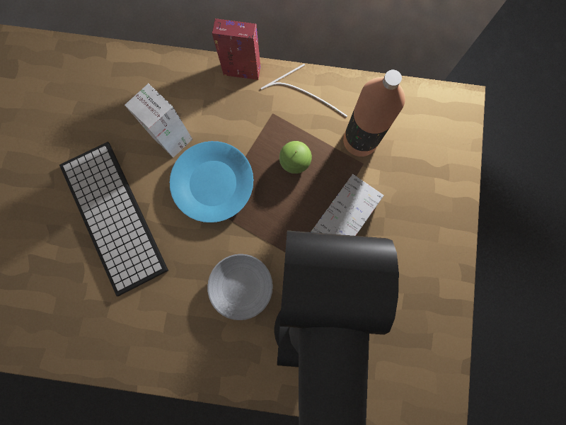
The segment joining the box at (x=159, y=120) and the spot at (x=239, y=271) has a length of 38.4 cm.
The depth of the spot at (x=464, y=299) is 96.3 cm.
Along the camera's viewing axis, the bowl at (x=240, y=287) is 96.4 cm out.
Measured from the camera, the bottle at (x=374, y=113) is 79.3 cm away.
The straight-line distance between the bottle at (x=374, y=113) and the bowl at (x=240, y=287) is 49.1 cm.
